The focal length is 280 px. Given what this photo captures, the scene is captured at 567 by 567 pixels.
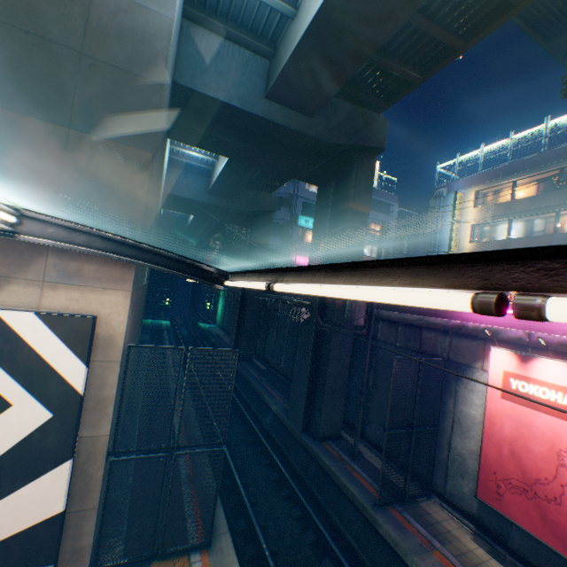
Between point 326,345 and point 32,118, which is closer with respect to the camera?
point 32,118

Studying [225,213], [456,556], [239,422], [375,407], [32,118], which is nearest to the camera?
[32,118]

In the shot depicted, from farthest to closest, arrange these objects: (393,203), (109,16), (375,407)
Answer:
(393,203) > (375,407) > (109,16)

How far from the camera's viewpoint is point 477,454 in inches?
353

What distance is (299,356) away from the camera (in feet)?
47.9

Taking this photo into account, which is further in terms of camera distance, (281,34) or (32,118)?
(281,34)

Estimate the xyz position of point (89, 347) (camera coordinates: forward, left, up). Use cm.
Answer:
(500, 343, -113)

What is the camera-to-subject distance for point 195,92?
32.9 ft

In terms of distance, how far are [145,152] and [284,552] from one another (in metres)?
11.5

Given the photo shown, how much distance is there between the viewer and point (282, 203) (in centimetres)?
3231

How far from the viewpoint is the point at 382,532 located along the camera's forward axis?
850cm

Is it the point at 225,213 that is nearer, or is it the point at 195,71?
the point at 195,71

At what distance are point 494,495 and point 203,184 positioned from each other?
24.3 metres

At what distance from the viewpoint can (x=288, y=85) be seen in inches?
403

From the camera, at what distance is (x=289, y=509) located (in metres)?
10.2

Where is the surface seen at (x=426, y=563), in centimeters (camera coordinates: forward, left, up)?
(734, -370, -726)

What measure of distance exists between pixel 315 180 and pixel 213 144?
5271 mm

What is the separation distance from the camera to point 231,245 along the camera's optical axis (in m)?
43.0

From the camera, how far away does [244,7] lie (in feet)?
29.9

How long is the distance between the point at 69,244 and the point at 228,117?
30.3 ft

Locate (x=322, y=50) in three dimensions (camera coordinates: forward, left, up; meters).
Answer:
(8.62, -1.17, 7.08)

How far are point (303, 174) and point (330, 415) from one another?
1166cm

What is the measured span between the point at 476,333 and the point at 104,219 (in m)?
11.0
